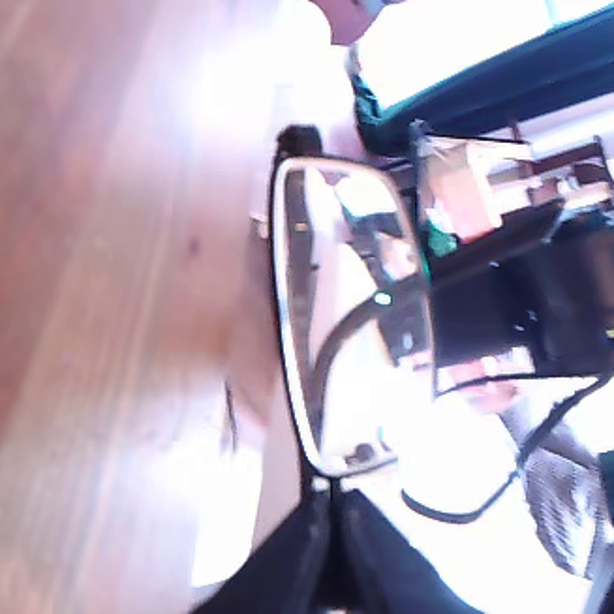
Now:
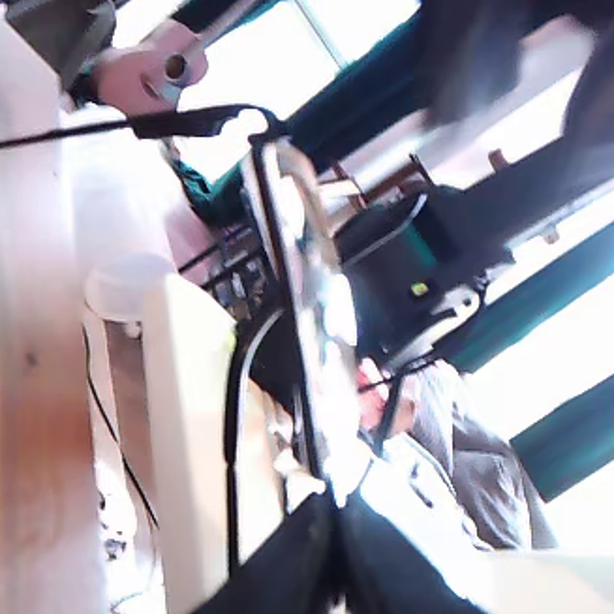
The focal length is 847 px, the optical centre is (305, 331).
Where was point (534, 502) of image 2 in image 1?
[602, 525]
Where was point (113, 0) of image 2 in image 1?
out of view
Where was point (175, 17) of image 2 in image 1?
out of view
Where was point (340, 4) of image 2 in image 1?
out of view
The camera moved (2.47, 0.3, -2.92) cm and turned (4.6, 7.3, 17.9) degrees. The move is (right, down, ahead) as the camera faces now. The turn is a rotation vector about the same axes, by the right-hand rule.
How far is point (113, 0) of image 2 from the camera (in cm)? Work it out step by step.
Match in image 1: out of view, so can't triangulate
Depth ≈ 297.9 cm
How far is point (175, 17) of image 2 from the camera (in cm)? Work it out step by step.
Match in image 1: out of view, so can't triangulate
Depth ≈ 345.0 cm
